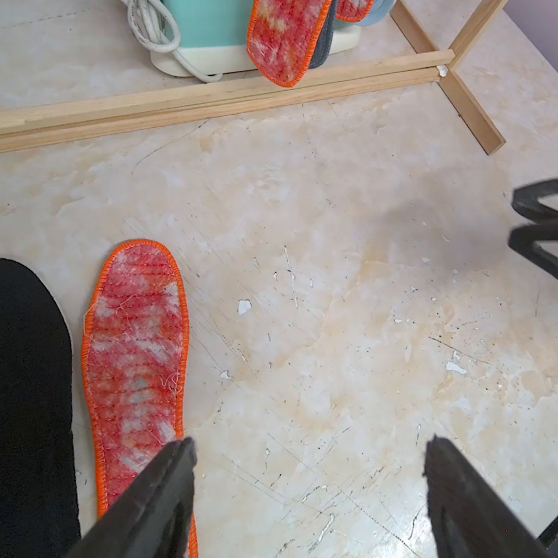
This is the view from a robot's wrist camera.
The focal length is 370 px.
**How far does the hand have to reach forward to get level with the black insole at (0, 369)? I need it in metres.**
0.127 metres

**Side offset from my fingertips to the black insole at (0, 369)? I need it in metres.**
left 0.203 metres

